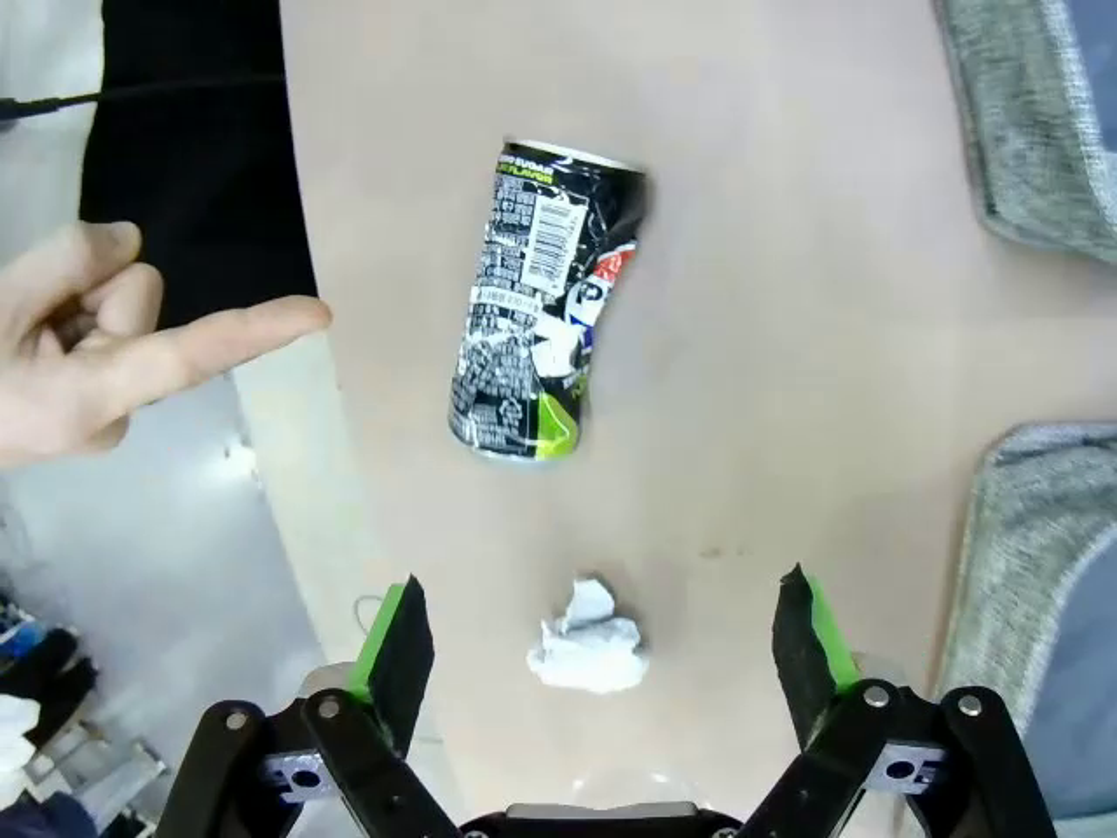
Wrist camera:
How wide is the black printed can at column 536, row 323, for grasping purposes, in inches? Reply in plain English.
The real width of the black printed can at column 536, row 323 is roughly 1.8in.
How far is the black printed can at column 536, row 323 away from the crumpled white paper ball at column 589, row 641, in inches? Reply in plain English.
The distance from the black printed can at column 536, row 323 to the crumpled white paper ball at column 589, row 641 is 5.4in.
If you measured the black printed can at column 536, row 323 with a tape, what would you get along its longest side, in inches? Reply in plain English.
The true length of the black printed can at column 536, row 323, not its pixel size, is 4.2in.
